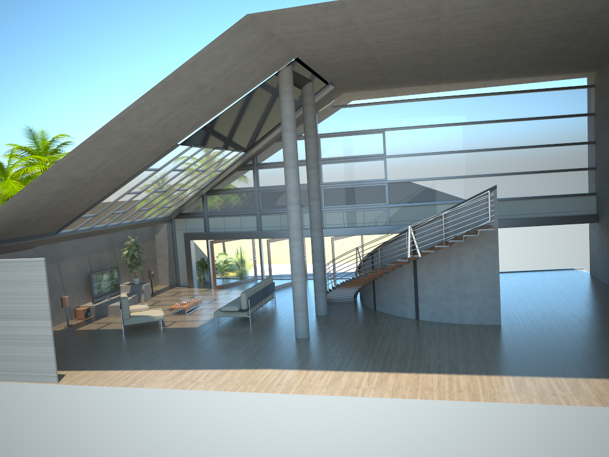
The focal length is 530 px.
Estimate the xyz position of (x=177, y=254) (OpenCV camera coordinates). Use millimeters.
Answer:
(-5357, 1097, 22357)

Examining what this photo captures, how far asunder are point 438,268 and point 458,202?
17.8ft

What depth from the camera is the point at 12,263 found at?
1152cm

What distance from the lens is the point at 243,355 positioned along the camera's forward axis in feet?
41.4

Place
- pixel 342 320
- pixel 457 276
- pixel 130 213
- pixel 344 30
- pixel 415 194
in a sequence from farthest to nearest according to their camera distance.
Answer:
pixel 415 194 > pixel 130 213 > pixel 342 320 > pixel 457 276 > pixel 344 30

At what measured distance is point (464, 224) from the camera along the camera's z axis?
542 inches

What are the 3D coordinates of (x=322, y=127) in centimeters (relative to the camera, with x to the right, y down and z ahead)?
(65, -370, 1945)

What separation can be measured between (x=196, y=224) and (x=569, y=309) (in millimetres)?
13917

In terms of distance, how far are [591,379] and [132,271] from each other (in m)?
15.4

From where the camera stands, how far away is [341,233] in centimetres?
1937

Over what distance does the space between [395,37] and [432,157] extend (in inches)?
301

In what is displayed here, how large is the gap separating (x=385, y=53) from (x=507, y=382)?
824 centimetres

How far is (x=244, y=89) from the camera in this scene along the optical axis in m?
13.1

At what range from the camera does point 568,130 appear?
18426 millimetres

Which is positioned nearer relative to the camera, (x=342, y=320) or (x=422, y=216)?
(x=342, y=320)

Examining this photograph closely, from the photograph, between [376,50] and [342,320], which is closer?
[376,50]

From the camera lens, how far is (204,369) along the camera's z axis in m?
11.8

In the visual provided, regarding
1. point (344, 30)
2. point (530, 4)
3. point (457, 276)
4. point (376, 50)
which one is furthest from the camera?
point (457, 276)

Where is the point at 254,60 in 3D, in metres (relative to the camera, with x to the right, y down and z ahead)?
(-1.11, -3.74, 11.78)

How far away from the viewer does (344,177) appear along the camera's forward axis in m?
19.4

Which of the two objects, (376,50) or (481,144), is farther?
(481,144)

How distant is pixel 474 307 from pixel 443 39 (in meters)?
6.77

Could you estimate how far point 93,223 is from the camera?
16473mm
